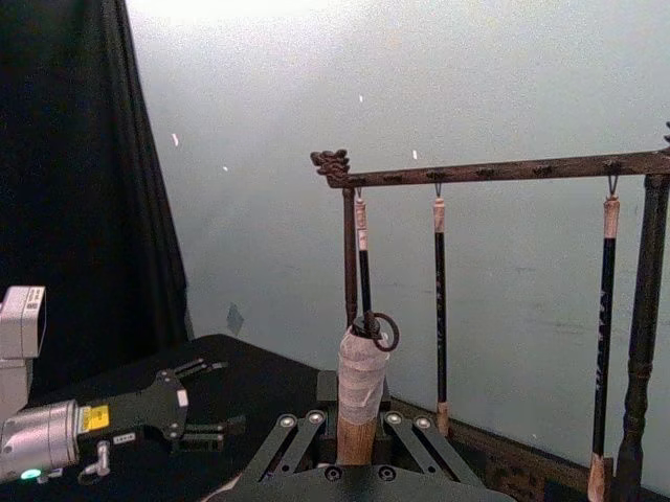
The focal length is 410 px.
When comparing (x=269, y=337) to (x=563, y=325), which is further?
(x=269, y=337)

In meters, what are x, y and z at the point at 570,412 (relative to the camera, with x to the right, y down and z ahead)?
(0.269, 0.183, 0.463)

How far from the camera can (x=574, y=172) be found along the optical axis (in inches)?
10.52

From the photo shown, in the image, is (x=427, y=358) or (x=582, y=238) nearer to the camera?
(x=582, y=238)

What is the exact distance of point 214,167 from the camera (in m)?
0.84

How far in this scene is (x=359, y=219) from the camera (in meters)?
0.39

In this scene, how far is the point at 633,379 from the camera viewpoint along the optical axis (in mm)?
269

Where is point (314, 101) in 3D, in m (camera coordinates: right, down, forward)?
(-0.027, -0.227, 0.624)

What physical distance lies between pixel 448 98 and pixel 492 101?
2.11 inches

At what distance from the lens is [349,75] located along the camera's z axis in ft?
1.88

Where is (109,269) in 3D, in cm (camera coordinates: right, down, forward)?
(-51.1, 4.1, 93.8)

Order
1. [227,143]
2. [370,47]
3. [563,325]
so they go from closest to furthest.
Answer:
[563,325] → [370,47] → [227,143]

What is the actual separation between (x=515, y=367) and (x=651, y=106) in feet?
1.01

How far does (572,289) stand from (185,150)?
78.6 cm

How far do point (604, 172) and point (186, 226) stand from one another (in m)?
0.88

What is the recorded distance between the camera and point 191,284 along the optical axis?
39.84 inches

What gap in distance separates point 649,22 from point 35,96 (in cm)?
100.9

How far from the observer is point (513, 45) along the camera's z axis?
0.43 metres

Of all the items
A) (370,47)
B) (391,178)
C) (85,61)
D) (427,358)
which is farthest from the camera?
(85,61)

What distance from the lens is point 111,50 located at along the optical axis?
3.017ft

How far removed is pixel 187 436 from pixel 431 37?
0.51 meters

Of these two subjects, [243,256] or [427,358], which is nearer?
[427,358]

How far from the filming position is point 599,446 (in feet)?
0.93
